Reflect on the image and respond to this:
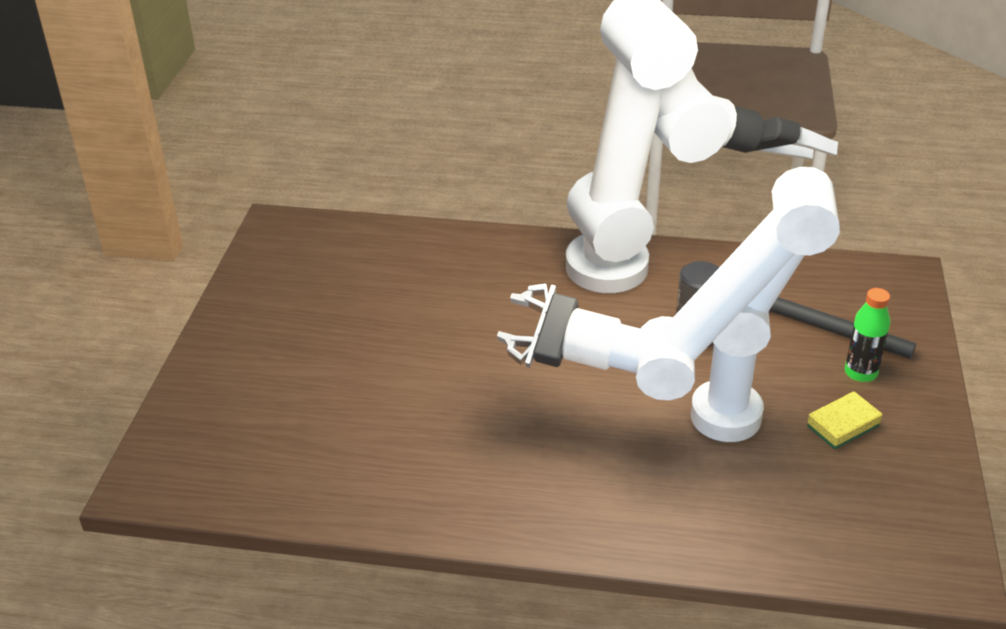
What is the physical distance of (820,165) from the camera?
289.1cm

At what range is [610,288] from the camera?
1.961m

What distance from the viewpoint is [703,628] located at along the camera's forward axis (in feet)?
7.647

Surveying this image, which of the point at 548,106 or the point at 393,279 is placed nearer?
the point at 393,279

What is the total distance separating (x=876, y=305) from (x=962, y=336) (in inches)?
54.17

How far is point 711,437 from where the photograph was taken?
5.619ft

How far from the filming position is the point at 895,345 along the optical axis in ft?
6.020

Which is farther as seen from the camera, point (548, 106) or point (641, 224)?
point (548, 106)

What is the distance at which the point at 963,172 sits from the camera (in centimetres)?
352.8

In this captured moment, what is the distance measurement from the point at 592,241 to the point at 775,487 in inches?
18.92

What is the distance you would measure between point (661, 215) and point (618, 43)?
165.1 centimetres

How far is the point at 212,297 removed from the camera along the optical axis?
1.979 meters

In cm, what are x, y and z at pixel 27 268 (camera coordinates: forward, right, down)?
(323.5, -124.2, -12.0)

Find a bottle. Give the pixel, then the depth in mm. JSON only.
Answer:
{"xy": [868, 337], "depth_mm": 1753}

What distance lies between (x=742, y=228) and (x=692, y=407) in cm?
167.9

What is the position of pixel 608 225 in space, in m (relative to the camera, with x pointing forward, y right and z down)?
(1.892, 0.161, -0.136)

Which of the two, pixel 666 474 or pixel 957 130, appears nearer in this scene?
pixel 666 474

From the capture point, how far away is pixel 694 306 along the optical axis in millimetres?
1576
